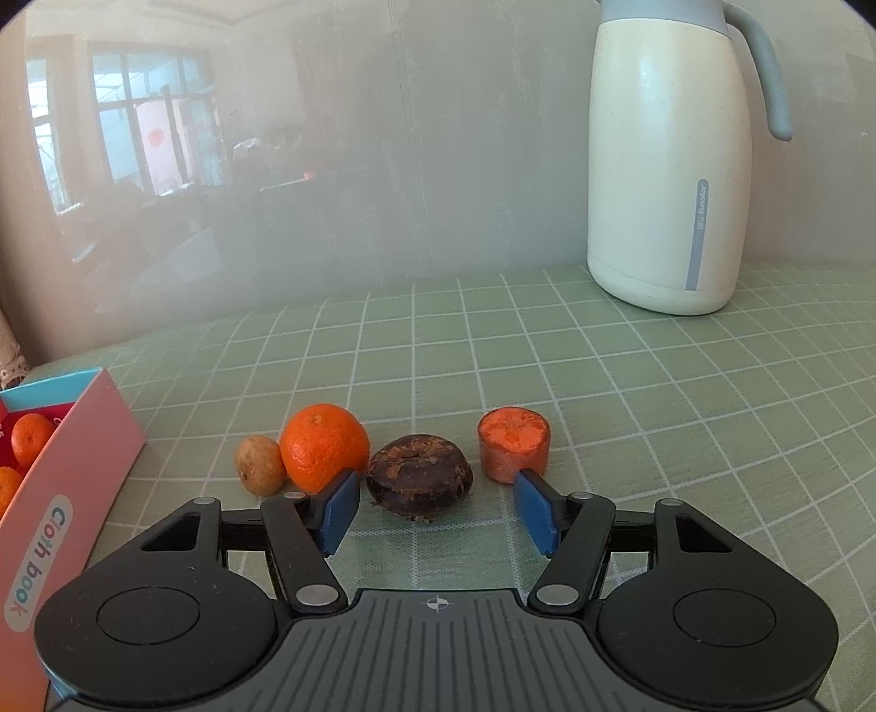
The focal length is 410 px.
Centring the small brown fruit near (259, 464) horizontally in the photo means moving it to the right.
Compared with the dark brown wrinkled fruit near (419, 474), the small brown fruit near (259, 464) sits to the left in the photo.
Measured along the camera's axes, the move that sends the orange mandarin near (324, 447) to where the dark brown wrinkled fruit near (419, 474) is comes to 38 mm to the right, 7 mm down and 13 mm back.
